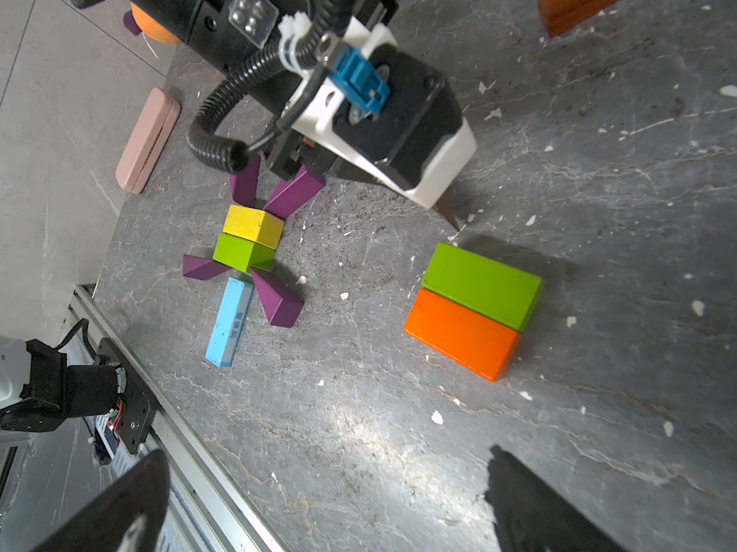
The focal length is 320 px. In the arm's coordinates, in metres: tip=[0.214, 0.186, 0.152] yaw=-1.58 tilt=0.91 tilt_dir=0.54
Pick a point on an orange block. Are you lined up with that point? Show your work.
Orange block: pixel (464, 335)
Going straight down, the gripper lands at: (459, 420)
Offset right in the image ~ 0.015 m
Offset up in the image ~ 0.046 m
Image right, in the arm's axes = (cos(yaw), sin(yaw)) = (cos(-1.58), sin(-1.58)) = (-0.009, -1.000)
Image up, in the arm's axes = (-sin(yaw), cos(yaw)) = (1.000, -0.009)
Move = offset right * image right + offset up * image up = 0.015 * (-0.009, -1.000) + 0.046 * (1.000, -0.009) = (0.046, -0.015) m
Target = tip + move = (0.214, 0.186) + (0.046, -0.015) = (0.260, 0.171) m
Distance to move = sqrt(0.046**2 + (-0.015)**2) = 0.048 m
Lined up (within 0.02 m)? 0.048 >= 0.02, so no
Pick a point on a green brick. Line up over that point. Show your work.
Green brick: pixel (500, 291)
Going straight down, the gripper lands at: (459, 420)
Offset right in the image ~ 0.036 m
Offset up in the image ~ 0.068 m
Image right, in the arm's axes = (cos(yaw), sin(yaw)) = (cos(-1.58), sin(-1.58)) = (-0.009, -1.000)
Image up, in the arm's axes = (-sin(yaw), cos(yaw)) = (1.000, -0.009)
Move = offset right * image right + offset up * image up = 0.036 * (-0.009, -1.000) + 0.068 * (1.000, -0.009) = (0.068, -0.037) m
Target = tip + move = (0.214, 0.186) + (0.068, -0.037) = (0.282, 0.149) m
Distance to move = sqrt(0.068**2 + (-0.037)**2) = 0.077 m
Already lined up (within 0.02 m)? 0.077 >= 0.02, so no
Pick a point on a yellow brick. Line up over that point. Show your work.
Yellow brick: pixel (253, 225)
Going straight down, the gripper lands at: (459, 420)
Offset right in the image ~ -0.171 m
Offset up in the image ~ 0.157 m
Image right, in the arm's axes = (cos(yaw), sin(yaw)) = (cos(-1.58), sin(-1.58)) = (-0.009, -1.000)
Image up, in the arm's axes = (-sin(yaw), cos(yaw)) = (1.000, -0.009)
Move = offset right * image right + offset up * image up = -0.171 * (-0.009, -1.000) + 0.157 * (1.000, -0.009) = (0.159, 0.170) m
Target = tip + move = (0.214, 0.186) + (0.159, 0.170) = (0.373, 0.356) m
Distance to move = sqrt(0.159**2 + 0.170**2) = 0.233 m
Already lined up (within 0.02 m)? 0.233 >= 0.02, so no
